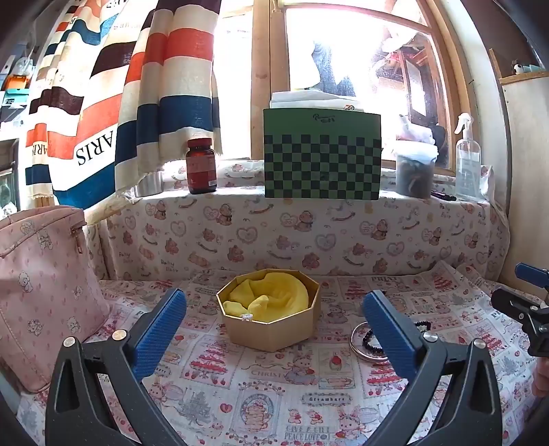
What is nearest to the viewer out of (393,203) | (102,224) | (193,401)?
(193,401)

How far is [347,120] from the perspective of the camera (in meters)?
0.257

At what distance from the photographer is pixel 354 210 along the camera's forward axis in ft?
1.062

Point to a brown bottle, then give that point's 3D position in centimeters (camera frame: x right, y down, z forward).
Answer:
[200,164], at (-13.0, -11.5, 34.9)

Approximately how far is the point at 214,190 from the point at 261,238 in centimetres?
13.0

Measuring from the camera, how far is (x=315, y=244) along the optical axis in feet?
1.155

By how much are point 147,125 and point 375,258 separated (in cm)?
44.9

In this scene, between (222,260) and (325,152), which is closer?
(325,152)

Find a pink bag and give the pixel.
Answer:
(44, 291)

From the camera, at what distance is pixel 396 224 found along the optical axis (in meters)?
0.323

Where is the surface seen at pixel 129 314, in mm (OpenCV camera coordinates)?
(-206, 122, 231)

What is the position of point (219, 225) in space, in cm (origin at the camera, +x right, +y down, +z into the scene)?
(-9.4, -0.6, 35.8)

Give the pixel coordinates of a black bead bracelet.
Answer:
[372, 343]

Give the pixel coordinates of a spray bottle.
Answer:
[466, 161]

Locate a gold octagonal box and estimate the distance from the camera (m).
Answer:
(271,326), 0.187 m

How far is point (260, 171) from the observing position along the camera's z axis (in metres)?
0.426

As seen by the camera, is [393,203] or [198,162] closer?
[393,203]

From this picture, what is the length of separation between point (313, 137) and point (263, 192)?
0.126 m

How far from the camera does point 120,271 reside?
38.5cm

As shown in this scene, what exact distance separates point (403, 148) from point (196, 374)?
46.1cm

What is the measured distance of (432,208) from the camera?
0.305 m

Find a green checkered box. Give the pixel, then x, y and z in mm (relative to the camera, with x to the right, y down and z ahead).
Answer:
(322,157), at (69, -100, 280)

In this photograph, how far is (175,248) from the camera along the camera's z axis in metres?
0.379
